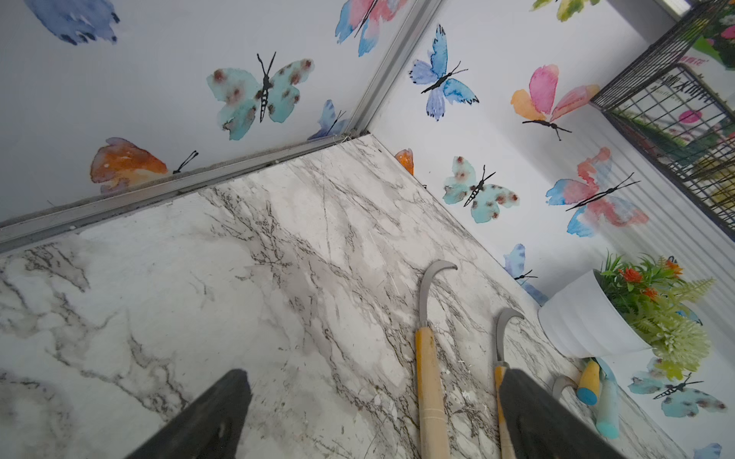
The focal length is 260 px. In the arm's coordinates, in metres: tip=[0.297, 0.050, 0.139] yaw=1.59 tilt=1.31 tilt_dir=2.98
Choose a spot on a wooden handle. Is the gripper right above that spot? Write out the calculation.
Wooden handle: pixel (432, 418)
Going straight down, the gripper lands at: (265, 439)
Offset right in the picture ≈ 0.133 m
Offset up in the picture ≈ 0.022 m
Picture right, in the arm's axes = (cos(yaw), sin(yaw)) = (cos(1.59), sin(1.59)) = (-0.019, 1.000)
Picture up, in the arm's axes = (-sin(yaw), cos(yaw)) = (-1.000, -0.019)
Move = offset right × picture right + offset up × picture up = 0.133 × (-0.019, 1.000) + 0.022 × (-1.000, -0.019) = (-0.025, 0.133) m
New position = tip + move = (0.297, 0.050) + (-0.025, 0.133) = (0.272, 0.183) m
Length of the move = √((-0.025)² + 0.133²) = 0.135 m
Lined up (within 0.02 m)? 0.135 ≥ 0.02, so no
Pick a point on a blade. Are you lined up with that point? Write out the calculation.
Blade: pixel (440, 265)
Going straight down, the gripper lands at: (265, 439)
Offset right in the picture ≈ 0.204 m
Offset up in the picture ≈ 0.218 m
Picture right, in the arm's axes = (cos(yaw), sin(yaw)) = (cos(1.59), sin(1.59)) = (-0.019, 1.000)
Picture up, in the arm's axes = (-sin(yaw), cos(yaw)) = (-1.000, -0.019)
Move = offset right × picture right + offset up × picture up = 0.204 × (-0.019, 1.000) + 0.218 × (-1.000, -0.019) = (-0.222, 0.200) m
New position = tip + move = (0.297, 0.050) + (-0.222, 0.200) = (0.075, 0.250) m
Length of the move = √((-0.222)² + 0.200²) = 0.299 m
Lined up (within 0.02 m)? 0.299 ≥ 0.02, so no
